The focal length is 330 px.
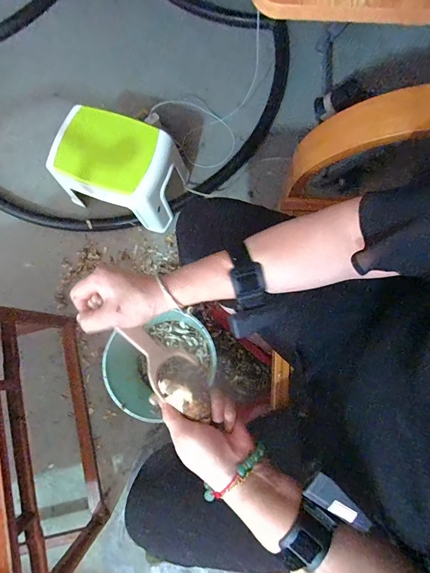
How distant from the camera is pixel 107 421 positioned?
0.893 metres

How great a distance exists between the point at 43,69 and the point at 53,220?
533 millimetres

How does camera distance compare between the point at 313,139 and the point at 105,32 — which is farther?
the point at 105,32

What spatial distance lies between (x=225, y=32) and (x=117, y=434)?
4.420 ft

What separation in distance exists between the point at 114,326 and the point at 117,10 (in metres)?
1.243

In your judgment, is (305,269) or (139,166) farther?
(139,166)

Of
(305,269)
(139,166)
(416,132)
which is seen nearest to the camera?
(305,269)

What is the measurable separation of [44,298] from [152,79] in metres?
0.843

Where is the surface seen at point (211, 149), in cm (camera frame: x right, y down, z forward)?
(-1.1, -43.6, 104.6)

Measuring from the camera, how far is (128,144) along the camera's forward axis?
2.672 ft

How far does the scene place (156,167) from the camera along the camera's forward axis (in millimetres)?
819

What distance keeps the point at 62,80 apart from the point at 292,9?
1.051m

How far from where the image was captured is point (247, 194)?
101.5 cm

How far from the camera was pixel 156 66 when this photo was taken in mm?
1163

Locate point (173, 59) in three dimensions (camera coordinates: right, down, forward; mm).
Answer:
(-146, -805, 1173)

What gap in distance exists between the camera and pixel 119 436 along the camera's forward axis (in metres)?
0.896

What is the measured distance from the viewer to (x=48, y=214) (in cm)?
101.0

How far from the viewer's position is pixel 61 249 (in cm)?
97.8

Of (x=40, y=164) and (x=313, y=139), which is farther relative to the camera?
(x=40, y=164)

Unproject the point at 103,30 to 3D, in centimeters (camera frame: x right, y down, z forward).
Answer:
(-37.2, -85.7, 110.3)

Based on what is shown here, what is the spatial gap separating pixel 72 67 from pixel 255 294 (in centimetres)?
115.9

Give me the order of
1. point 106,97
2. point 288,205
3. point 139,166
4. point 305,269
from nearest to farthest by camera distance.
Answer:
point 305,269
point 288,205
point 139,166
point 106,97

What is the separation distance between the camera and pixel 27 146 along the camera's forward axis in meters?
1.064
